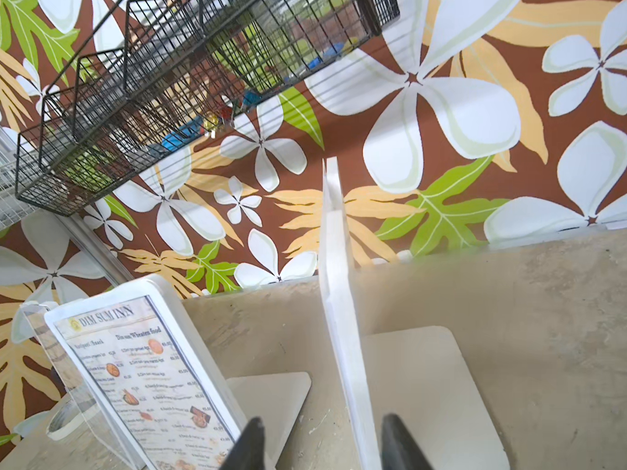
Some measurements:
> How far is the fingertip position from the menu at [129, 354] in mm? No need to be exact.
231
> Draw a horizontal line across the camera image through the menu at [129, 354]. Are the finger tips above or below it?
below
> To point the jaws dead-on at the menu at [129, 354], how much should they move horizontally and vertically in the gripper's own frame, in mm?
163 left, then 96 down
